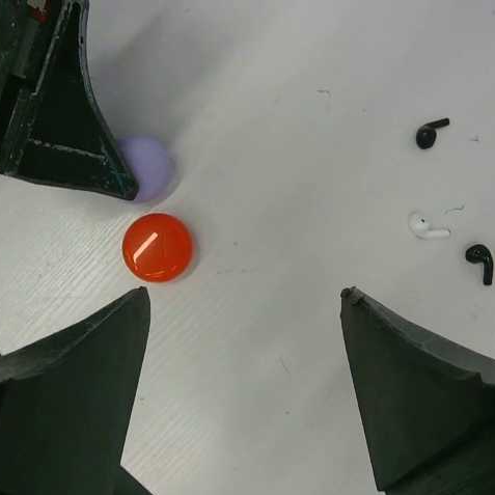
Q1. Sideways move to line up with the earbud near <427, 135>, please. Measure in inches. Return JSON. Use signs: + is left.
A1. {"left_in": -5.4}

Q2. Within 2 inches, is the end effector aimed at the red disc? Return JSON.
A2. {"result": false}

Q3. What is the projected distance from the fingertips to the red disc along the approach direction (inches)? Return JSON.
A3. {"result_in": 3.9}

Q4. how far ahead of the gripper tips is the earbud near <427, 135> along its axis
Measure in inches. Return JSON.
A4. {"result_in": 7.1}

